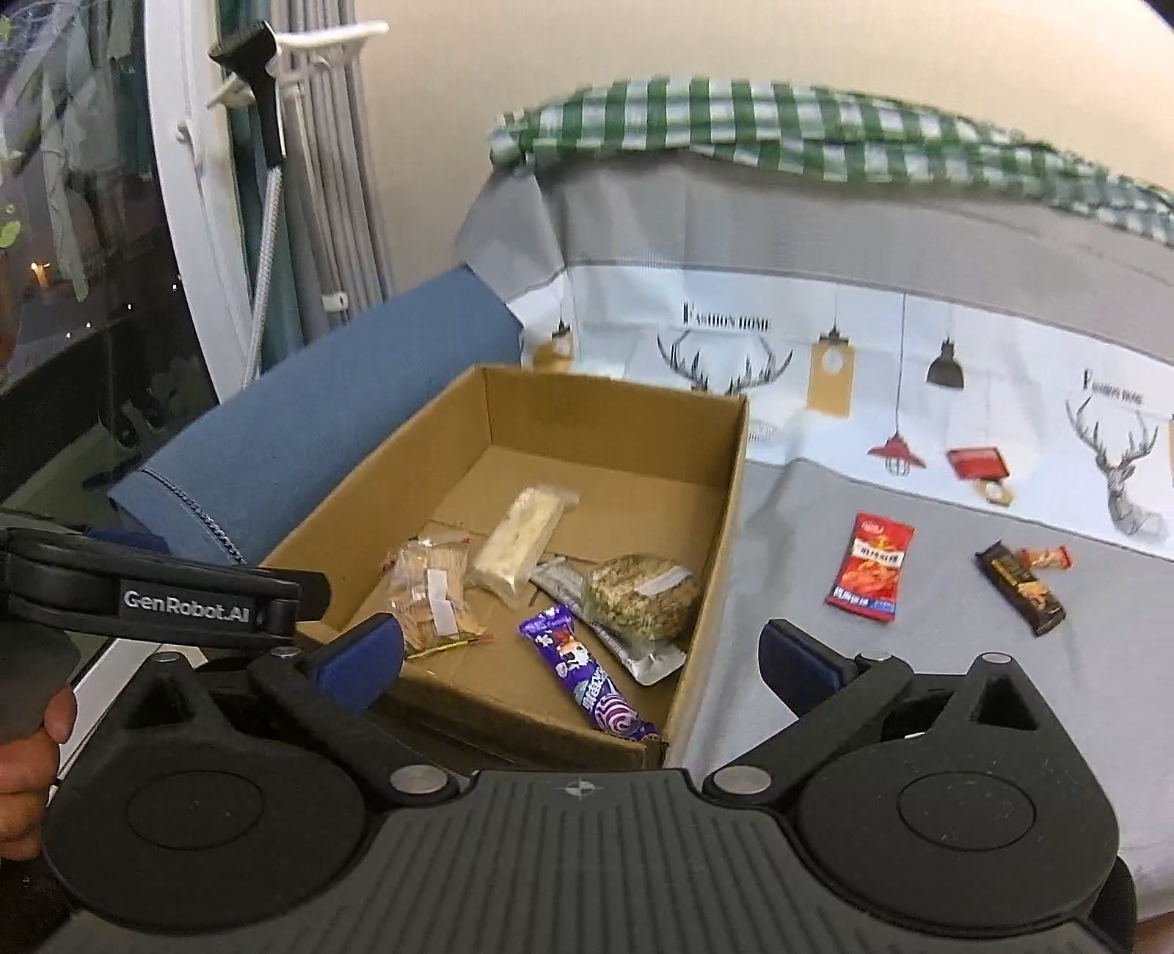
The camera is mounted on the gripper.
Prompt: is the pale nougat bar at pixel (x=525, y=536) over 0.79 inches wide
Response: Yes.

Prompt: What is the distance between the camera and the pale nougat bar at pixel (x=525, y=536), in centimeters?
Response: About 45.0 centimeters.

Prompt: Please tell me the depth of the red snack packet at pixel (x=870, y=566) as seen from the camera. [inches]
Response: About 18.0 inches.

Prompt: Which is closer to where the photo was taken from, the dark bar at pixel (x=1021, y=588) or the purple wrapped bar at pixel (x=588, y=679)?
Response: The purple wrapped bar.

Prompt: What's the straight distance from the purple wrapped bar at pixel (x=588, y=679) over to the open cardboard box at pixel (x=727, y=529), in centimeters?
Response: About 13.0 centimeters.

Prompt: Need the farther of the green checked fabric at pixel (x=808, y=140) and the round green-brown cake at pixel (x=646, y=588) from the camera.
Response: The green checked fabric.

